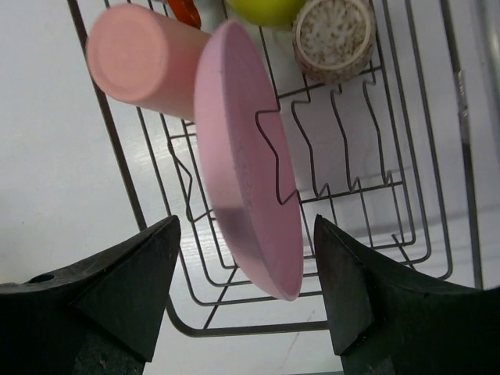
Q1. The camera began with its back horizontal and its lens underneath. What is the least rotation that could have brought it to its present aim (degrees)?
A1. 19

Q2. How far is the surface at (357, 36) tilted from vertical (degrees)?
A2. 84

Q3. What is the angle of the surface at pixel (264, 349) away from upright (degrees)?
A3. 90

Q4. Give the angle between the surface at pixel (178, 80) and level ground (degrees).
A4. 80

